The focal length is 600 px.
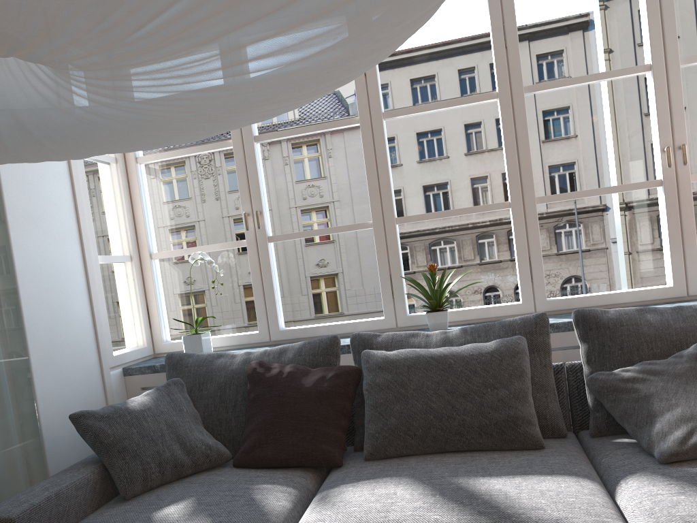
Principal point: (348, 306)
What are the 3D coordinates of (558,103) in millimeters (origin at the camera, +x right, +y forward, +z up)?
(18131, 51972, 17573)

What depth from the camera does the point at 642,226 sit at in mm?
47823

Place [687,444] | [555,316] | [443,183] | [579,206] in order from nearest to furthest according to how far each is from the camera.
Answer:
[687,444] < [555,316] < [579,206] < [443,183]

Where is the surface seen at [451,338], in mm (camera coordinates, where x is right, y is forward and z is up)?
(424, 2475, -129)

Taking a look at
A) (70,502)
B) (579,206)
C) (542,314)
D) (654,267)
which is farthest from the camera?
(579,206)

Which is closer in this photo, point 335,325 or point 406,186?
point 335,325

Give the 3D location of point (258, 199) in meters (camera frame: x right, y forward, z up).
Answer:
(-0.47, 3.18, 0.57)

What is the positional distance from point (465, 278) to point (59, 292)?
55960 millimetres

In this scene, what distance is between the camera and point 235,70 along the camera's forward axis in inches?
32.6

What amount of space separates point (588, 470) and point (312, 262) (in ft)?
195

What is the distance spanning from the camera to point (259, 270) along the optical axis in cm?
322

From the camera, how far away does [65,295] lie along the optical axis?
2709mm

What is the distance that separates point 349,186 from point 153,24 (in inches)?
2352

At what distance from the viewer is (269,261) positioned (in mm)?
3200

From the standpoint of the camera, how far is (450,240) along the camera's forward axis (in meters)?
57.6

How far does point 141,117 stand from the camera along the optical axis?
99 cm

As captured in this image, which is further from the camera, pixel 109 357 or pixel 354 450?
pixel 109 357

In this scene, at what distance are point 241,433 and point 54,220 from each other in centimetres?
128

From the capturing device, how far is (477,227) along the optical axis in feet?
185

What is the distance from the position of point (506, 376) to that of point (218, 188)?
6279cm

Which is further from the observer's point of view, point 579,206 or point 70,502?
point 579,206

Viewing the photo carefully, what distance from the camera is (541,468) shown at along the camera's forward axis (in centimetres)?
196

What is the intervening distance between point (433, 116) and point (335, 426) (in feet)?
190
